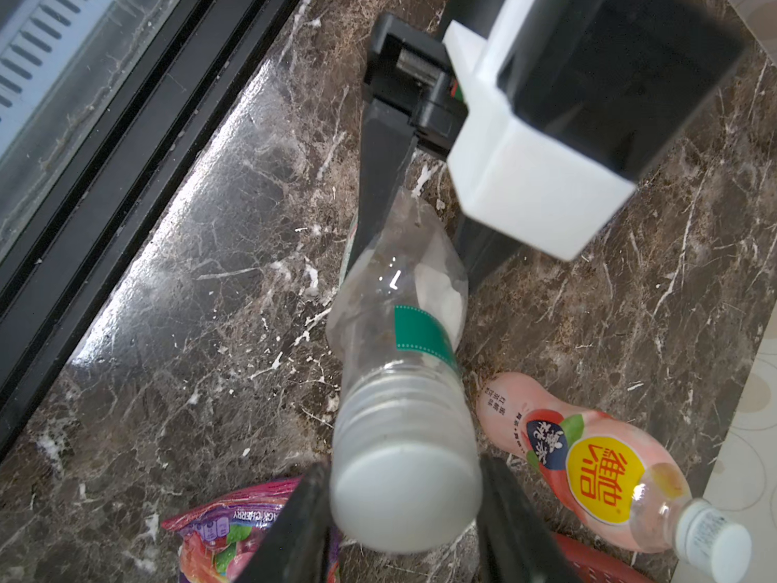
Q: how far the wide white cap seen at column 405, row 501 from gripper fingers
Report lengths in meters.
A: 0.011
